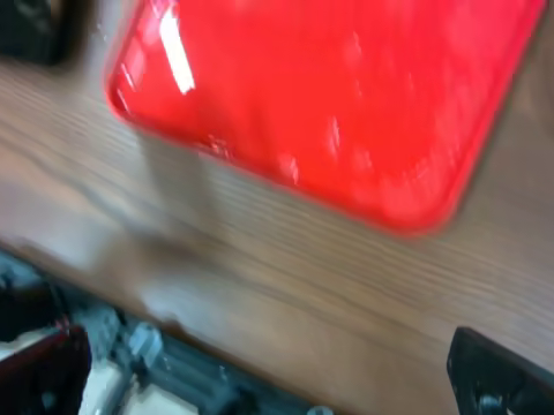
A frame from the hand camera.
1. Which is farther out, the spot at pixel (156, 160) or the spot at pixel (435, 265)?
the spot at pixel (156, 160)
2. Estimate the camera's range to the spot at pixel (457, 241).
14.7 inches
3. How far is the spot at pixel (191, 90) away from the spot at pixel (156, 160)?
3.6 inches
